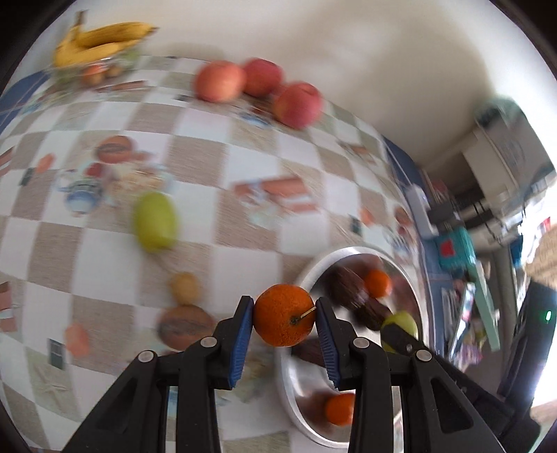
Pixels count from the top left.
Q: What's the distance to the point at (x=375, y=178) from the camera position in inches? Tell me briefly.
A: The depth is 13.7 in.
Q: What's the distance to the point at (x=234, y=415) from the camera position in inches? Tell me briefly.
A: The depth is 5.6 in.
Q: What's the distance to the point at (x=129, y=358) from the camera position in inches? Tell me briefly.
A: The depth is 4.8 in.
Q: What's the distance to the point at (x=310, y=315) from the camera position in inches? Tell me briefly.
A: The depth is 4.3 in.
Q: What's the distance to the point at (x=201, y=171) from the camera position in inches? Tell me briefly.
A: The depth is 8.1 in.
